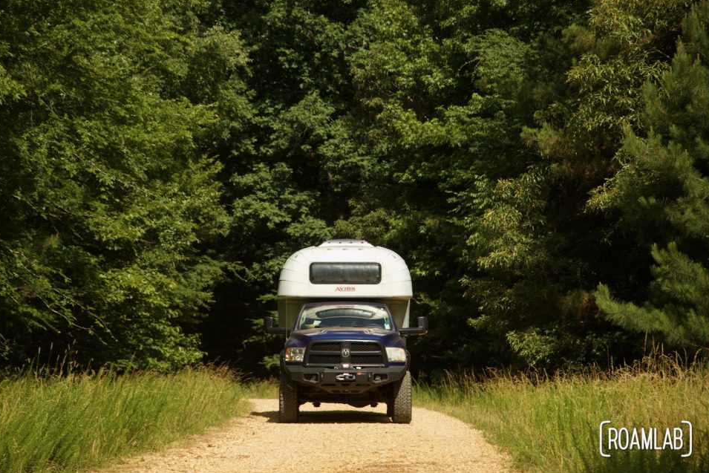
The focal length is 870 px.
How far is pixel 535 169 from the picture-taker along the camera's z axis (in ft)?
74.5

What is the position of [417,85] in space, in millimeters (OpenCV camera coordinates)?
(2198, -5277, 30494)

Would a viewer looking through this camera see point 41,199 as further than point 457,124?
No

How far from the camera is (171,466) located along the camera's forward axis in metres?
8.61

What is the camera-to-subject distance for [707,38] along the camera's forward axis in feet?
58.1

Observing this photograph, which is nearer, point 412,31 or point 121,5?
point 121,5

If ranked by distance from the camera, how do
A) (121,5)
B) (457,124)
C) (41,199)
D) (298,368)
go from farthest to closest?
(457,124) > (121,5) > (41,199) > (298,368)

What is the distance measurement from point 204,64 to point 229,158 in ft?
21.4

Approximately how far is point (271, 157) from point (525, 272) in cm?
1716

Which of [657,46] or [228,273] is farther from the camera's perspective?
[228,273]

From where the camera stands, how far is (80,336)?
22.3 metres

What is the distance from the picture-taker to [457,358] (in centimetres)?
2885

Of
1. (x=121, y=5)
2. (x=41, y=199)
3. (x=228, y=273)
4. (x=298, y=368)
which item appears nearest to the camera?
(x=298, y=368)

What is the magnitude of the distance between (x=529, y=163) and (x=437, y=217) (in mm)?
5274

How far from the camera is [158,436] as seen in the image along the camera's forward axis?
33.0 ft

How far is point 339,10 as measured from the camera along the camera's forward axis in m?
36.5

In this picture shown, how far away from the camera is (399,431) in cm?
1231

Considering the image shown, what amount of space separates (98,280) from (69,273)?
2.49ft

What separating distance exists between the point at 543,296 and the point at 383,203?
1202 centimetres

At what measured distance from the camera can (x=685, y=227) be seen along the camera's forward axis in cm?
1661

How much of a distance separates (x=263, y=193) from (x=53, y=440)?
27.3 metres

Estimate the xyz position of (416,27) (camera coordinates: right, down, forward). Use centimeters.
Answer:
(218, -740, 3093)

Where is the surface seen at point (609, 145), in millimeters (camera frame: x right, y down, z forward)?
(5973, -2142, 20580)
